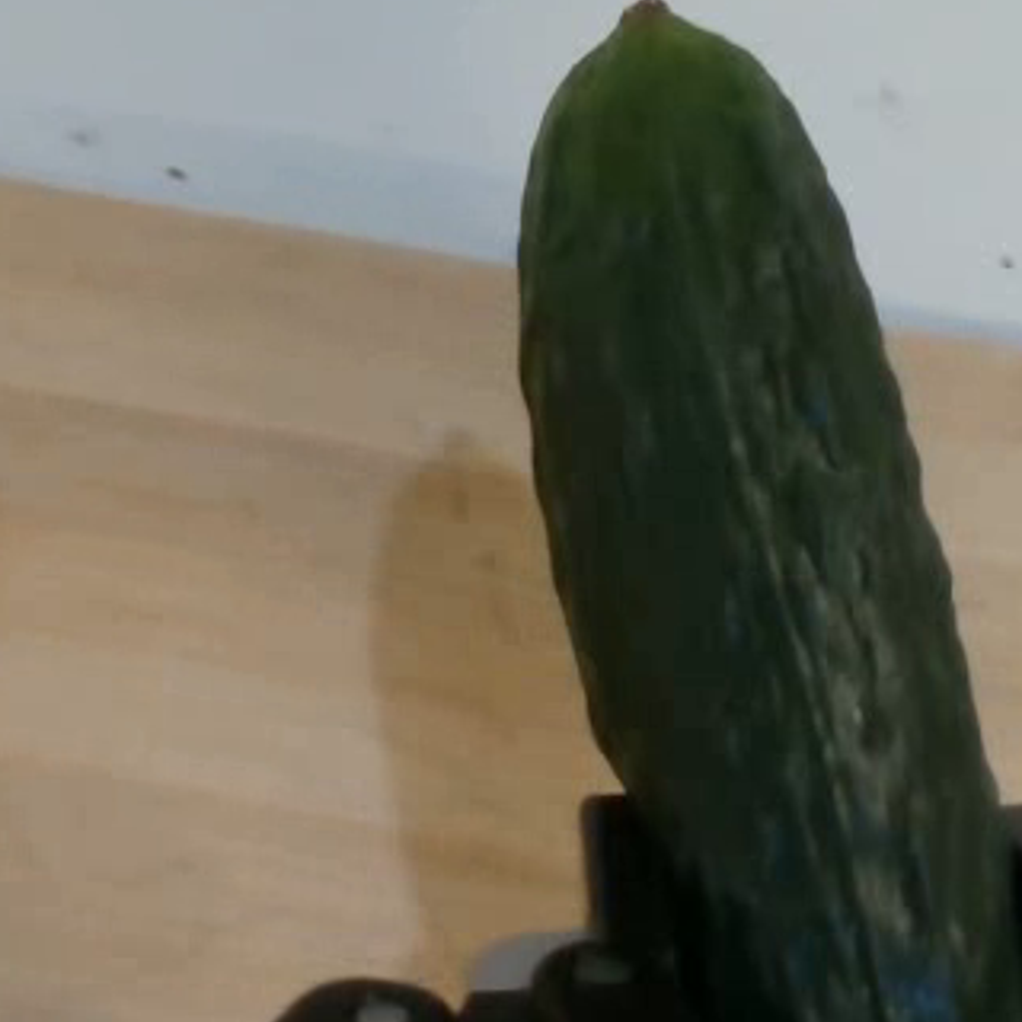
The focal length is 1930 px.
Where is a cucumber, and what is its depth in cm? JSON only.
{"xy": [729, 480], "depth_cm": 15.8}
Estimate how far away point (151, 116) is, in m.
0.42
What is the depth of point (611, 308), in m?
0.17
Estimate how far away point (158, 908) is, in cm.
35.1
